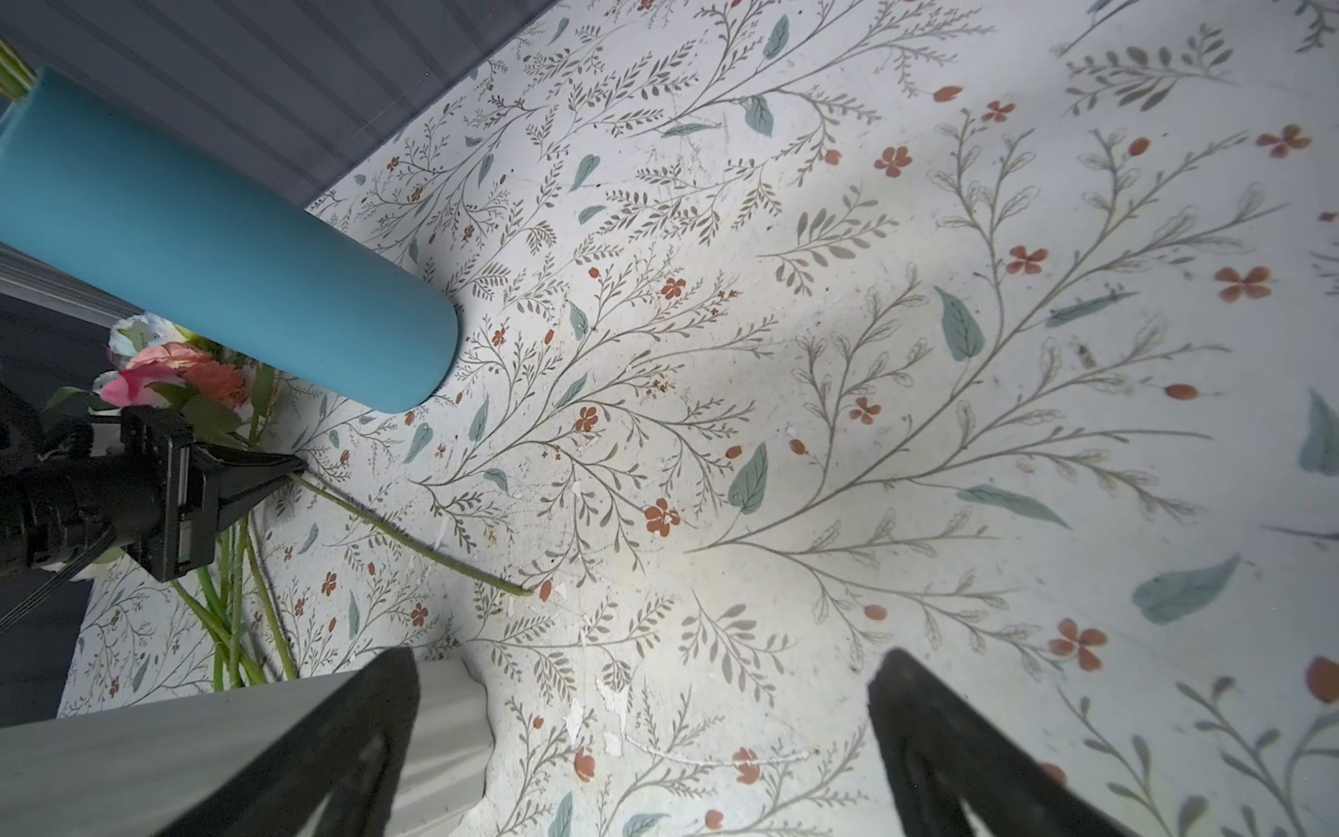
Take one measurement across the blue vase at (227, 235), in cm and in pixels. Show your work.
Actual size ~ 8.0 cm
Edge pixels: (180, 323), (256, 184)
Size in pixels = sqrt((256 - 180)**2 + (323 - 184)**2) = 158 px
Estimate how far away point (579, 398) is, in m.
0.29
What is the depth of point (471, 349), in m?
0.35
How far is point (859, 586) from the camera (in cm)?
19.5
